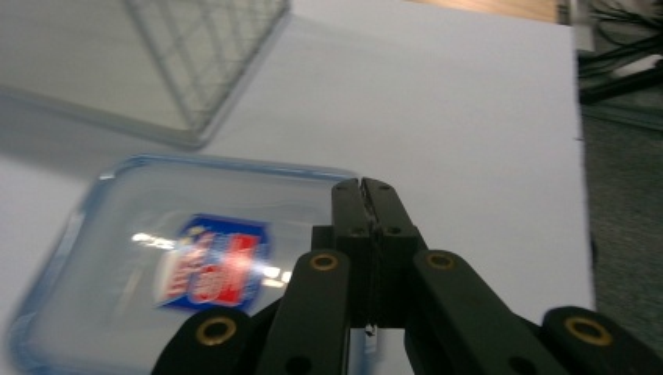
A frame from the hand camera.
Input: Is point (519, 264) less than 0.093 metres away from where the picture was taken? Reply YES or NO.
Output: NO
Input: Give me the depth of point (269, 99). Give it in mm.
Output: 239
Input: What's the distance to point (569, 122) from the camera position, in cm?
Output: 23.0
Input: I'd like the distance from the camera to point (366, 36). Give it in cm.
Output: 27.6
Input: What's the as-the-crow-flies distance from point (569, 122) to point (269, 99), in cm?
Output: 20.7
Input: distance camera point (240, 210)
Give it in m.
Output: 0.193
